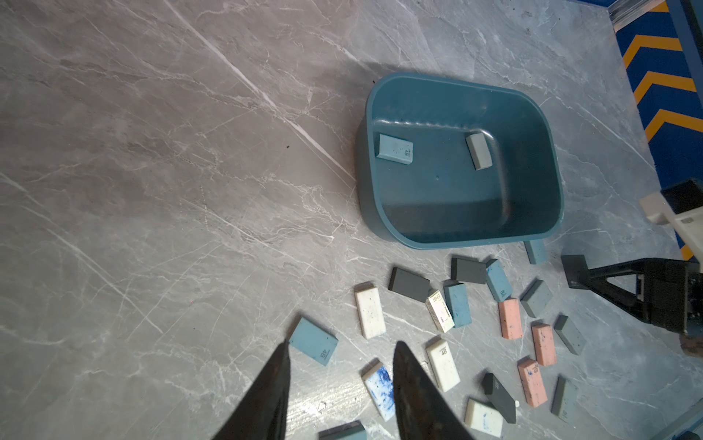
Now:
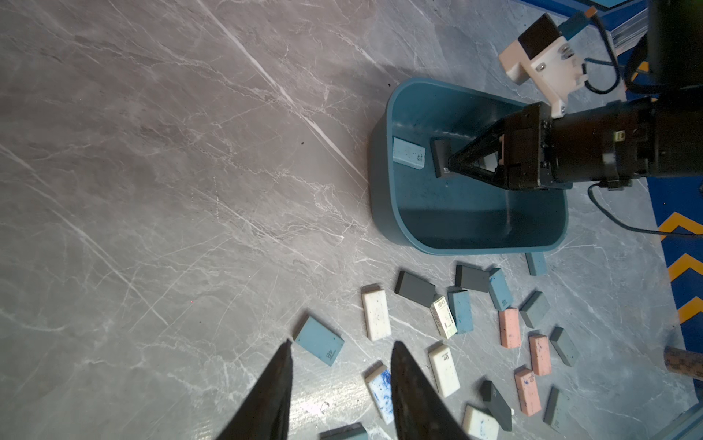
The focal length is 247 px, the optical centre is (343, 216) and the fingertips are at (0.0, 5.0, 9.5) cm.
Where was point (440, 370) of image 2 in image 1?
[438, 365]
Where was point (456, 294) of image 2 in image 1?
[452, 288]
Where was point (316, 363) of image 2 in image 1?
[311, 363]
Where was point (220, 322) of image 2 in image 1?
[213, 327]
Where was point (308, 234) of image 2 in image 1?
[297, 237]
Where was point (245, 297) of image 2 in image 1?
[238, 302]
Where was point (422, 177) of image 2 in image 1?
[411, 172]
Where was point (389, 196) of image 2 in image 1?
[372, 194]
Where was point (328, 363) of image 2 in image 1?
[323, 363]
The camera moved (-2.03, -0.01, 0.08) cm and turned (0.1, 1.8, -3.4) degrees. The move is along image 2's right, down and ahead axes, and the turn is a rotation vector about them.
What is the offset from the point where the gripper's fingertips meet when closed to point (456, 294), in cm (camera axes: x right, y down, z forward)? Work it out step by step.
Match in image 1: (452, 288)
Lens distortion: small
Without the rotation = (452, 288) rotated by (-0.1, -1.8, 3.4) degrees = (439, 294)
Disparity in x = 439 - 456 = -17 px
Pixels from centre = 439 - 343 = 96 px
Depth = (focal length * move right - pixels from centre * move ahead) / disparity = (247 * (-2.03) - 96 * 0.08) / (-17) = (-501.41 - 7.68) / (-17) = -509.09 / (-17) = 29.9 cm
Right of the camera ~ 13.7 cm
Down from the camera ~ 9.0 cm
Offset = (right, down, depth) - fingertips = (13.7, 9.0, 29.9) - (0.0, 5.0, 9.5) = (13.7, 4.0, 20.4) cm
Between the fingers? no
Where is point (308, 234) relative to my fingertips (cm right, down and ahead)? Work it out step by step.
Match in image 1: (297, 237)
Lens distortion: small
Without the rotation = (297, 237) rotated by (-0.1, -1.8, 3.4) degrees = (288, 235)
Disparity in x = 288 - 308 = -20 px
Pixels from centre = 288 - 343 = -55 px
Depth = (focal length * move right - pixels from centre * move ahead) / disparity = (247 * (-2.03) - (-55) * 0.08) / (-20) = (-501.41 - (-4.4)) / (-20) = -497.01 / (-20) = 24.9 cm
Right of the camera = (x - centre x) * depth / focal length = (308 - 343) * 24.9 / 247 = -3.5 cm
Down from the camera = (y - centre y) * depth / focal length = (234 - 216) * 24.9 / 247 = 1.8 cm
Offset = (right, down, depth) - fingertips = (-3.5, 1.8, 24.9) - (0.0, 5.0, 9.5) = (-3.5, -3.2, 15.4) cm
Between the fingers? no
